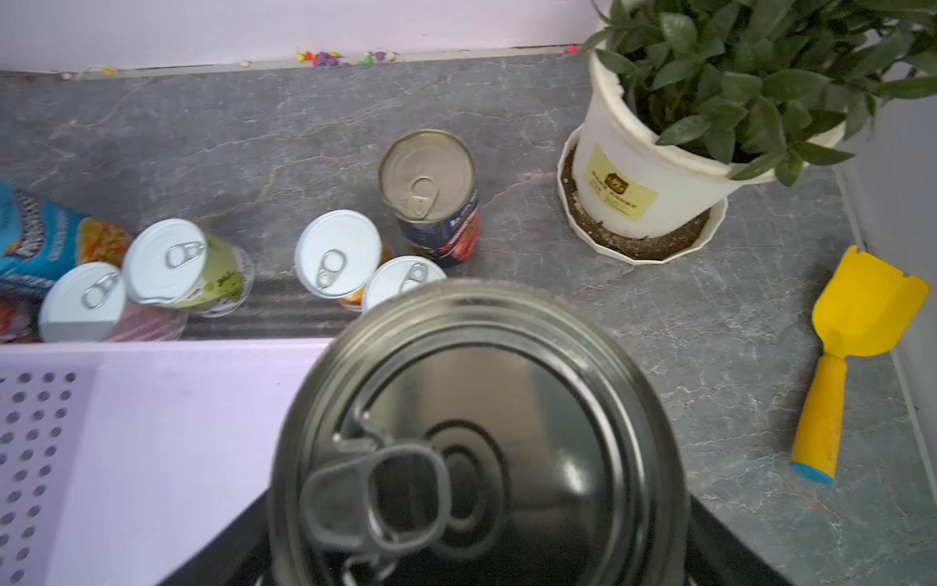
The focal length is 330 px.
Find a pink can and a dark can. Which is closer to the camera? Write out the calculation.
Pink can: pixel (89, 310), depth: about 28.1 cm
Dark can: pixel (427, 165), depth: about 25.0 cm
Depths: 25.0 < 28.1
Closer: dark can
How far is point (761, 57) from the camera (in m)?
0.168
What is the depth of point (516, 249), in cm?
34.1
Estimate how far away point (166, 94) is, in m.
0.411
